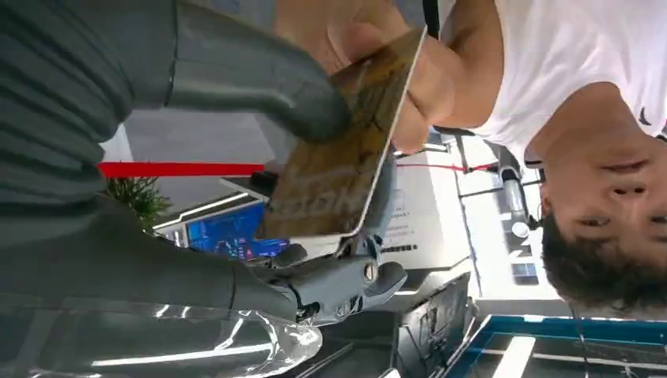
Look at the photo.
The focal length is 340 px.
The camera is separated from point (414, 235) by 215.1 in.
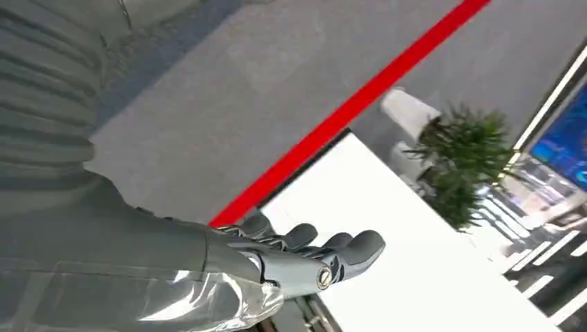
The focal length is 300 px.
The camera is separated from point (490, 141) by 78.5 in.
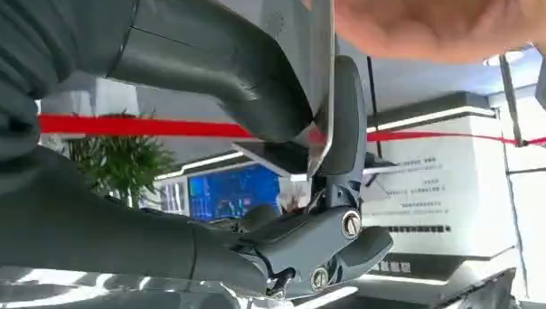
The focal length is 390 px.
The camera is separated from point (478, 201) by 188.5 in.
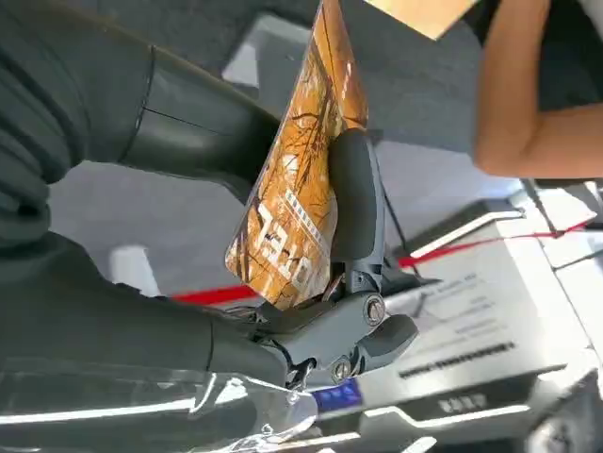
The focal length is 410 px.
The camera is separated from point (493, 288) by 197.2 in.
